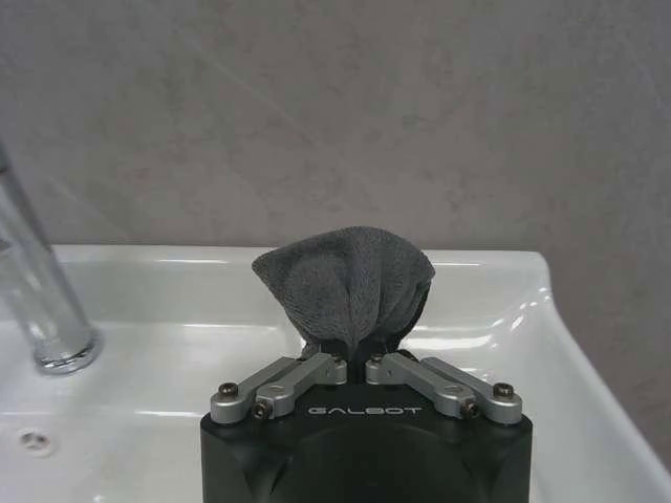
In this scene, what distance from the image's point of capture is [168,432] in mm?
284

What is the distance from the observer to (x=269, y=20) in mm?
258

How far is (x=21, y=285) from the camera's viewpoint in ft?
0.893

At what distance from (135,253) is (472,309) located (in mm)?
280

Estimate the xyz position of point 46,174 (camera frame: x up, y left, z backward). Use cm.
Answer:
(6.2, 21.9, -31.2)

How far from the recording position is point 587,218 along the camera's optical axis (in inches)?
13.23

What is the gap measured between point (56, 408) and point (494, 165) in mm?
372

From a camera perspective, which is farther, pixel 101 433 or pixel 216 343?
pixel 216 343

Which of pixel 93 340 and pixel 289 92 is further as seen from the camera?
pixel 93 340

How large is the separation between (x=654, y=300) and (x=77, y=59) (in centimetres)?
52.0

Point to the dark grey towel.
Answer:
(346, 284)

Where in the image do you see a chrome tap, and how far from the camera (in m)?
[37, 304], 0.284 m

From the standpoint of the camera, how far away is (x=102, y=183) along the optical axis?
316 mm

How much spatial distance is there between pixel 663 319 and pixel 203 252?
439mm

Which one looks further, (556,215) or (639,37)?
(556,215)

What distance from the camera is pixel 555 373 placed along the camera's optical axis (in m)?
0.280

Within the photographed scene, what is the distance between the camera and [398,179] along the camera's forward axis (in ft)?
1.039

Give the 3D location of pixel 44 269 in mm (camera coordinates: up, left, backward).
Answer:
(-11, 200, -283)

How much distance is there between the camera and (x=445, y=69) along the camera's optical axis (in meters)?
0.275
